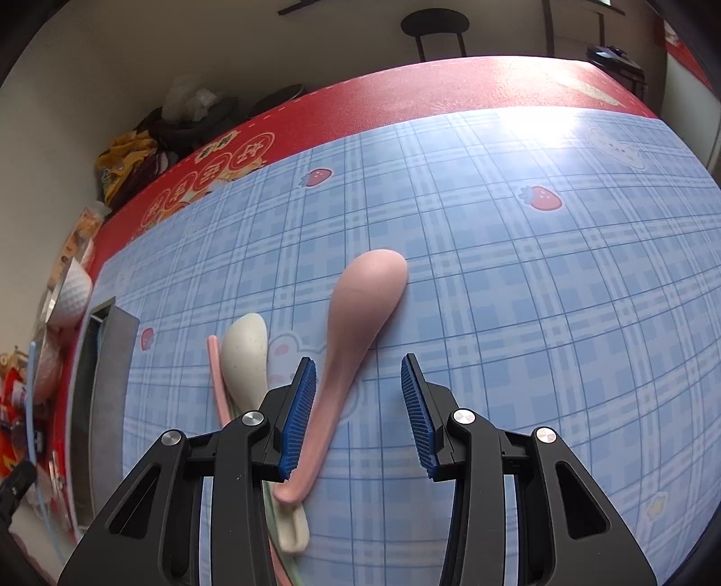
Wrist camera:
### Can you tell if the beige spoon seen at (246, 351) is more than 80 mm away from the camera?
yes

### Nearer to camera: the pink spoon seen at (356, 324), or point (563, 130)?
the pink spoon seen at (356, 324)

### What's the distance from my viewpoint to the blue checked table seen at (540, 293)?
about 123 mm

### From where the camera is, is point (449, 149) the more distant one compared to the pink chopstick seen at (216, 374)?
yes

